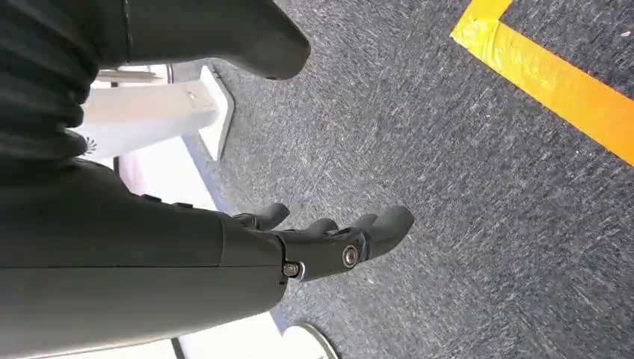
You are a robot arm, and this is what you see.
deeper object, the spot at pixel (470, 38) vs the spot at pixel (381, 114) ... the spot at pixel (381, 114)
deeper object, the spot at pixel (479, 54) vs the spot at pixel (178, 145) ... the spot at pixel (178, 145)
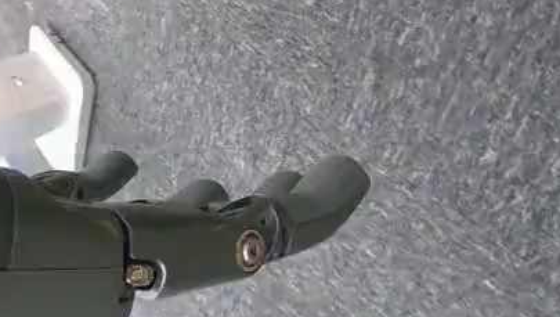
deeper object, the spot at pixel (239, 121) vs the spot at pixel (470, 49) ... the spot at pixel (239, 121)
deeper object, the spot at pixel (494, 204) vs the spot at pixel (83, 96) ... the spot at pixel (83, 96)
